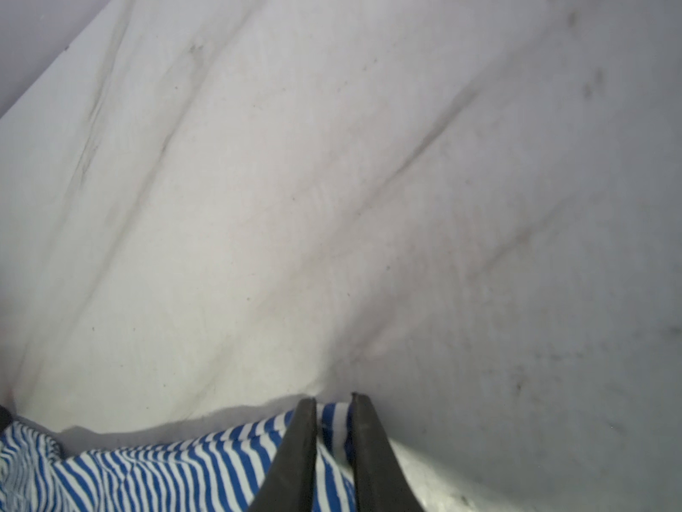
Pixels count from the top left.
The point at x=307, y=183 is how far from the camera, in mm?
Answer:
101 mm
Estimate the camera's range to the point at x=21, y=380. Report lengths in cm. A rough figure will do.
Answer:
22 cm
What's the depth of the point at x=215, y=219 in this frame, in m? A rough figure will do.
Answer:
0.12 m
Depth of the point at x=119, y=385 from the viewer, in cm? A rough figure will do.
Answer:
16 cm
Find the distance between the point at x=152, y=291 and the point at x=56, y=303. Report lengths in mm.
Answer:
106 mm
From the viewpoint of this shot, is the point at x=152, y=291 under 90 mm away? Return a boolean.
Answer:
false
